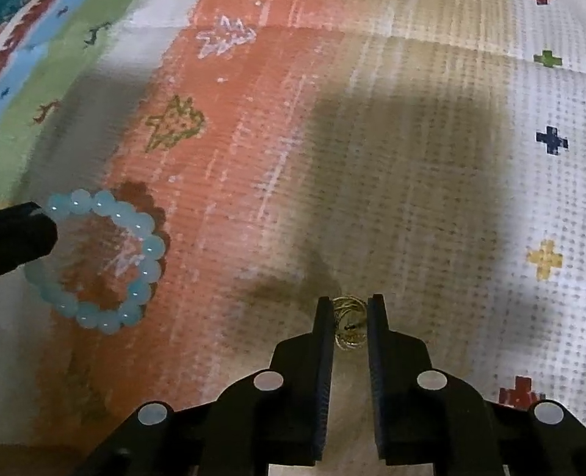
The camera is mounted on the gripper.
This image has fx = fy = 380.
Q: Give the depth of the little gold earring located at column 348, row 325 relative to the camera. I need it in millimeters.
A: It's roughly 131 mm from the lens.
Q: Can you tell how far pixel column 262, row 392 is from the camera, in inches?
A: I'd say 3.1 in.
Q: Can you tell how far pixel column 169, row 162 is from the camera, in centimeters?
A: About 18.8 cm.
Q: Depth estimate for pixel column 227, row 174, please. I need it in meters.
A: Maybe 0.176 m.
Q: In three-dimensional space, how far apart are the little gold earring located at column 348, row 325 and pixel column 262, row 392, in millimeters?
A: 58 mm
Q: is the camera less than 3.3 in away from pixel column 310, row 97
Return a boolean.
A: false
